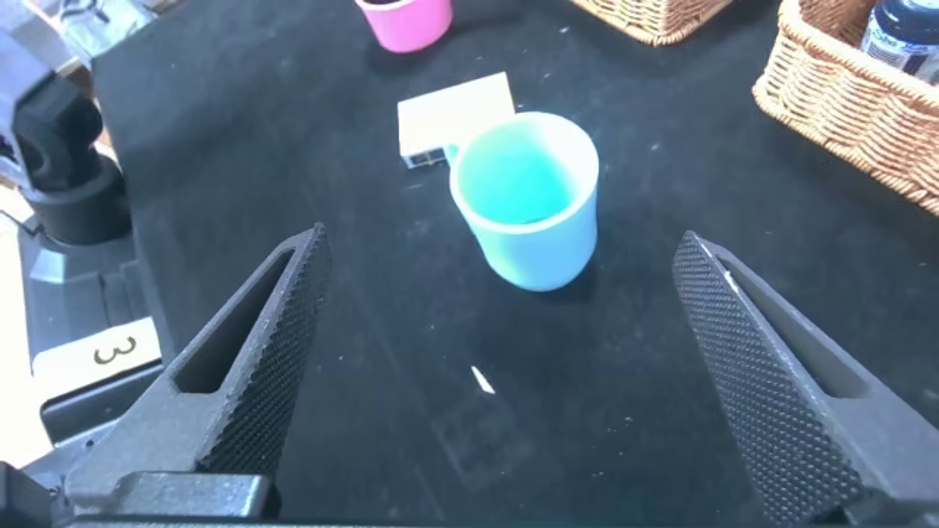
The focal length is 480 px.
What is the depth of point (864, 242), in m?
0.280
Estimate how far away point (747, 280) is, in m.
0.105
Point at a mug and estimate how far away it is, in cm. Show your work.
Location: (523, 169)
Edges: (499, 123), (575, 275)
Size in pixels = √((575 - 499)² + (275 - 123)²) = 170 px
True size ≈ 10.5 cm
Depth = focal length × true size / size in pixels = 480 × 10.5 / 170 = 29.6 cm
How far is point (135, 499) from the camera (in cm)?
6.4
